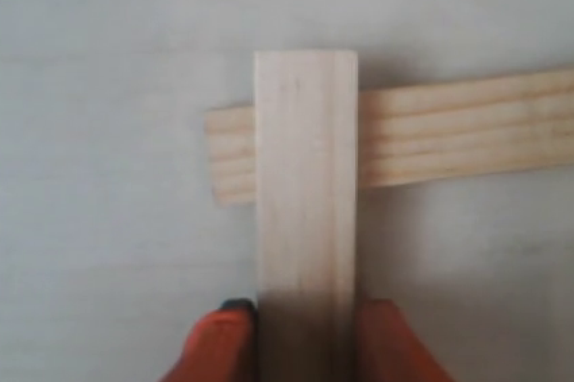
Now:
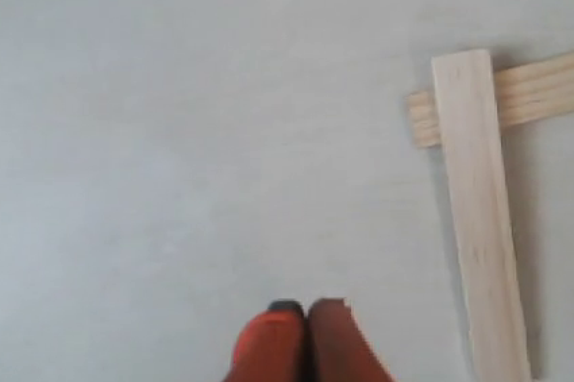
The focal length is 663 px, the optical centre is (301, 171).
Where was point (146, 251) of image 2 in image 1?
out of view
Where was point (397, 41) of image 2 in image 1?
[201, 8]
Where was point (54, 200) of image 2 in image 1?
out of view
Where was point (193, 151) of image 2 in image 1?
out of view
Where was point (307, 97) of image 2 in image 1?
[20, 86]
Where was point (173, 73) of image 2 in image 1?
out of view
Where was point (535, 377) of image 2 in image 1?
out of view
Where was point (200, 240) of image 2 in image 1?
out of view
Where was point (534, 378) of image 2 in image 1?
out of view
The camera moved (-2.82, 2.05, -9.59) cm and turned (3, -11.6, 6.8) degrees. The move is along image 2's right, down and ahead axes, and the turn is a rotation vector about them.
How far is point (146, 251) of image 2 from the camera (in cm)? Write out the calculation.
In image 1: out of view, so can't triangulate
Estimated depth ~ 23.2 cm
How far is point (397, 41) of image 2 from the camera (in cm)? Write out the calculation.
In image 1: (201, 8)
Lens distortion: small
Without the rotation = (201, 8) rotated by (-3, 11.6, -6.8) degrees = (320, 51)
Parallax in x = 320 - 397 = -77 px
Pixels from centre = 320 - 301 = 19 px
Depth = (focal length * move right - pixels from centre * move ahead) / parallax = (663 * (-2.82) - 19 * (-9.59)) / (-77) = (-1869.66 - (-182.21)) / (-77) = -1687.45 / (-77) = 21.9 cm
